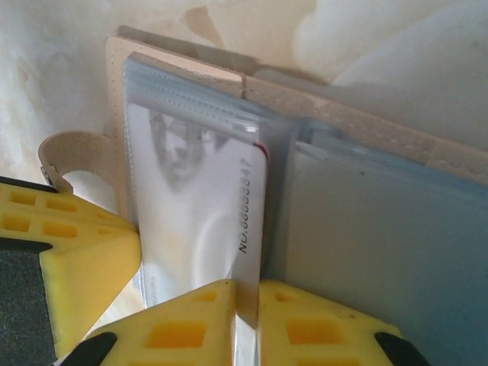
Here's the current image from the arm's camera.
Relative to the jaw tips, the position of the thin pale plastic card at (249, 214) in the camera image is higher.
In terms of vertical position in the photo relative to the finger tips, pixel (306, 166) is further up.
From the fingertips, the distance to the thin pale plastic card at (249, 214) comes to 2.5 centimetres.
